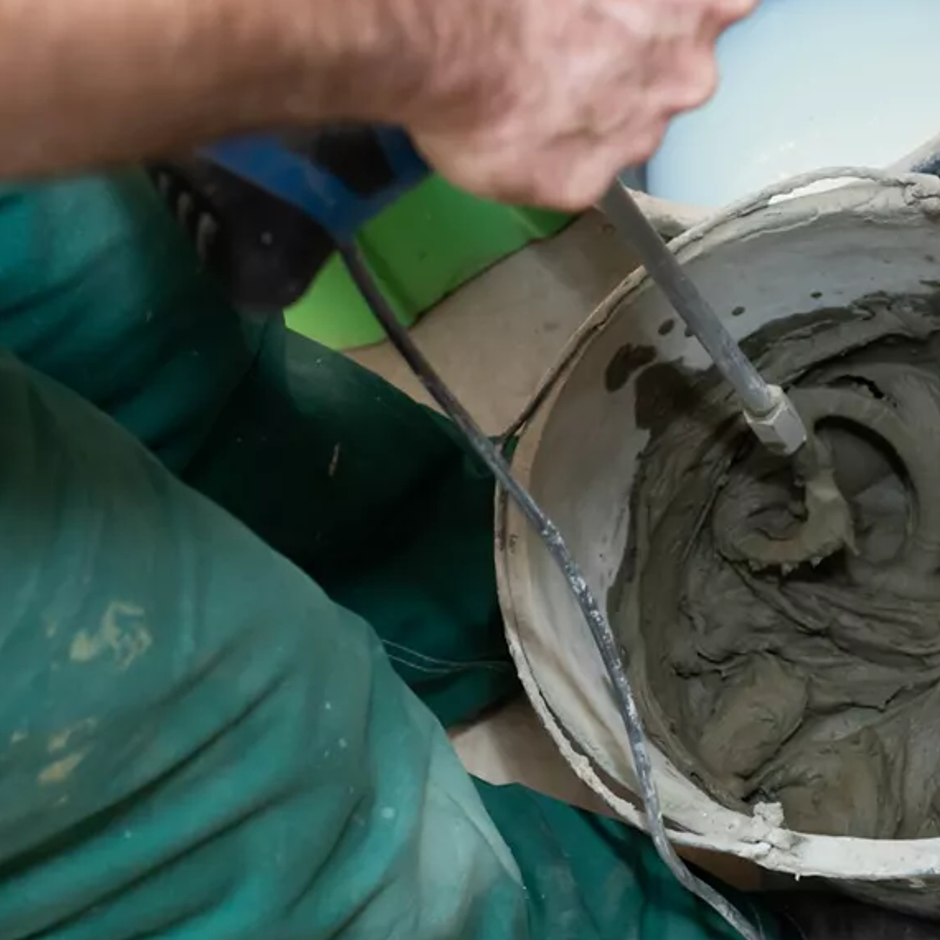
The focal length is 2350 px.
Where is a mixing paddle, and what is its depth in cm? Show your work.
Pixel: (747, 393)
Endpoints: (617, 182), (841, 549)
Size in the image = sqrt((841 - 617)^2 + (549 - 182)^2) = 430 px
Real size ≈ 16.7 cm
Depth = focal length * real size / size in the image = 2350 * 16.7 / 430 = 91.3 cm
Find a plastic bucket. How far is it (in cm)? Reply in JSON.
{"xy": [833, 274], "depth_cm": 98.7}
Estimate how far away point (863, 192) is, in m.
0.929
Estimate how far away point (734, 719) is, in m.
1.002
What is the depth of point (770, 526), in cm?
104.8
